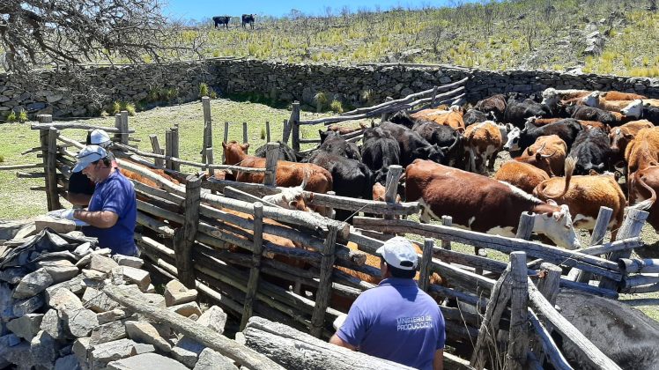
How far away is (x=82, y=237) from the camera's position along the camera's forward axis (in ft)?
18.4

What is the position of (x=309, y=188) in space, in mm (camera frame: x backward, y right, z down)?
(-10195, -336, 67)

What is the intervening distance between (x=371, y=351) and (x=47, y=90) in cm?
2163

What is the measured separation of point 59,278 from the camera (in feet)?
16.9

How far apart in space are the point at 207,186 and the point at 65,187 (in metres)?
2.46

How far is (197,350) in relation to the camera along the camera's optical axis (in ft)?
13.5

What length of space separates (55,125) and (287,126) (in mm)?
5836

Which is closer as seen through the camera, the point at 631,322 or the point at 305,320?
the point at 631,322

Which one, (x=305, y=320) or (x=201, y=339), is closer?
(x=201, y=339)

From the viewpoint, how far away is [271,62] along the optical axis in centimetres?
2827

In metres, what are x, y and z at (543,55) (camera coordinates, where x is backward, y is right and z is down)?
(-30.59, 10.86, -6.61)

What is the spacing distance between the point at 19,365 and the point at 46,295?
668mm

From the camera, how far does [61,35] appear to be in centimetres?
840

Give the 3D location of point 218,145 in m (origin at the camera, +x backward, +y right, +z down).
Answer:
(-18.42, -3.41, -1.20)

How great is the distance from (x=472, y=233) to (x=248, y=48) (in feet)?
101

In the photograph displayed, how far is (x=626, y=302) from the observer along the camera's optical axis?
6.00 metres

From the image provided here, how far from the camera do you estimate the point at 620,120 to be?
17.6m

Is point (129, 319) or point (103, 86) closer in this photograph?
point (129, 319)

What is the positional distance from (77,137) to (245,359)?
17190 mm

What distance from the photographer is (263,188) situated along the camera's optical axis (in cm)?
860

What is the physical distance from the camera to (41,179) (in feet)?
47.9

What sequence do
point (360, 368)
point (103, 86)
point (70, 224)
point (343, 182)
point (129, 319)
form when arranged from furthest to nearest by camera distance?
point (103, 86)
point (343, 182)
point (70, 224)
point (129, 319)
point (360, 368)

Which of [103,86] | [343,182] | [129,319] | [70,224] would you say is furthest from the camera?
[103,86]
